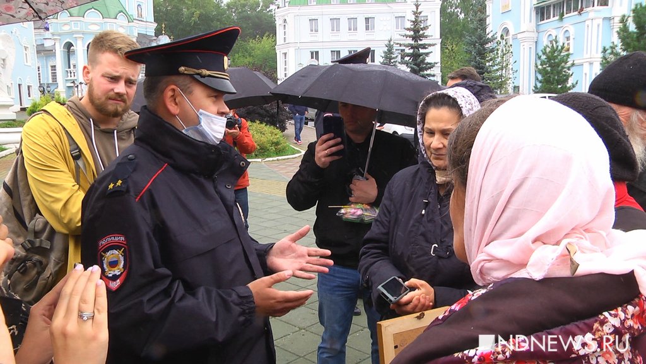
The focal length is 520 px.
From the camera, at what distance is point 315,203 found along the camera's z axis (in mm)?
3482

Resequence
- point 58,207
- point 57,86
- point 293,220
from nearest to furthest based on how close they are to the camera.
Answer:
point 58,207 → point 293,220 → point 57,86

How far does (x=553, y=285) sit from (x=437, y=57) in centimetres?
5489

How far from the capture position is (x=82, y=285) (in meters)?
1.29

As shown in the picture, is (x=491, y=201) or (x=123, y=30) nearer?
(x=491, y=201)

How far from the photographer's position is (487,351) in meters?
1.15

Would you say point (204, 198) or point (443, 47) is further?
point (443, 47)

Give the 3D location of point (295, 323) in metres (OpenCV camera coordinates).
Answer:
(-0.24, 1.23, 4.54)

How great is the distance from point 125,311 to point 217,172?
0.65m

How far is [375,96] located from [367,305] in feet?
4.25

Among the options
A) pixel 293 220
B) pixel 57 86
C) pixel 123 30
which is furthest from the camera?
pixel 57 86

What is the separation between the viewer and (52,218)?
2.60 meters

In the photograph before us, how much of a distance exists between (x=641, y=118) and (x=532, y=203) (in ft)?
6.38

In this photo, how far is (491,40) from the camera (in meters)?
32.1

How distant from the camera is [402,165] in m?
3.44

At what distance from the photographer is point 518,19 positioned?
4359 cm

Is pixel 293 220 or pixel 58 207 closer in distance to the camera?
pixel 58 207

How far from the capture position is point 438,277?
2393mm

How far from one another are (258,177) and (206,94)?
1071cm

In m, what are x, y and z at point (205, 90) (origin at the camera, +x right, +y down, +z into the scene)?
(-0.50, -0.39, 2.23)

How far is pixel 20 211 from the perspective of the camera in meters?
2.72

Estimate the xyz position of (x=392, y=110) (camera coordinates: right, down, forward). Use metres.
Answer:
(0.44, -0.45, 3.27)

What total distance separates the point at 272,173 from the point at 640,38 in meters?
11.7
